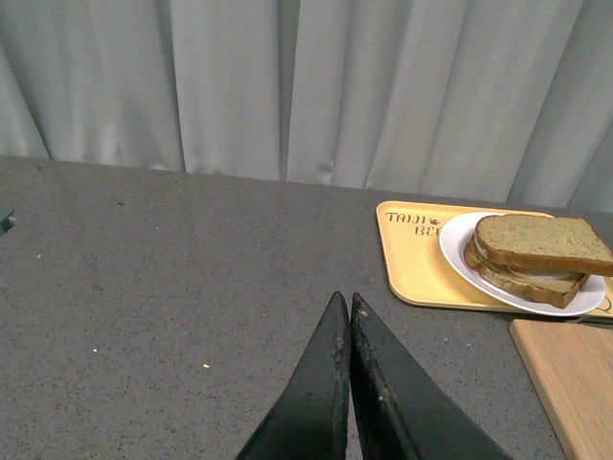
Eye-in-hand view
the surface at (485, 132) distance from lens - 61 centimetres
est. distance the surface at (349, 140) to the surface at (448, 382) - 41 centimetres
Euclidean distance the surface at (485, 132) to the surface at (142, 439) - 62 centimetres
